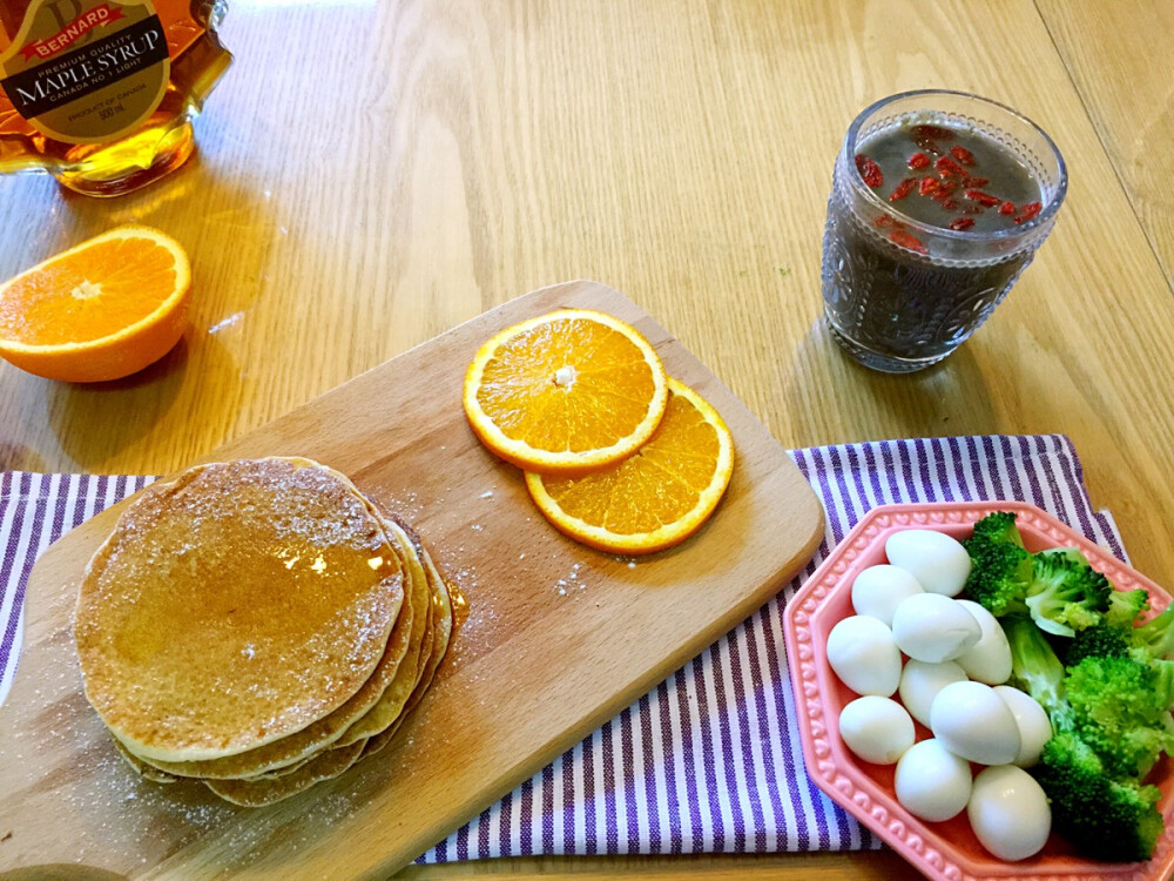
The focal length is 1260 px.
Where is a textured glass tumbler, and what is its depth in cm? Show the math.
Location: (937, 260)
Opposite edges: (859, 361), (1000, 105)
Span in the image = √((1000 - 859)² + (361 - 105)²) = 292 px
Real span ≈ 10.9 cm
Depth = focal length · real span / span in the image = 1260 · 10.9 / 292 = 47.0 cm
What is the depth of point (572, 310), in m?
0.502
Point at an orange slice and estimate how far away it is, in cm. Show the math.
Location: (566, 391)
Opposite edges: (465, 401), (665, 382)
Span in the image = √((665 - 465)² + (401 - 382)²) = 201 px
Real span ≈ 7.6 cm
Depth = focal length · real span / span in the image = 1260 · 7.6 / 201 = 47.6 cm
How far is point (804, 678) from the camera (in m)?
0.413
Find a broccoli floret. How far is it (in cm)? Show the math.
Location: (1098, 802)
Opposite edges: (1044, 751), (1152, 855)
Span in the image = √((1152 - 1044)² + (855 - 751)²) = 150 px
Real span ≈ 4.5 cm
Depth = focal length · real span / span in the image = 1260 · 4.5 / 150 = 37.8 cm
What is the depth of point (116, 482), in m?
0.474
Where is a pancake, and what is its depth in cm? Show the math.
Location: (235, 609)
Opposite edges: (92, 703), (378, 519)
Span in the image = √((378 - 92)² + (703 - 519)²) = 340 px
Real span ≈ 11.1 cm
Depth = focal length · real span / span in the image = 1260 · 11.1 / 340 = 41.1 cm
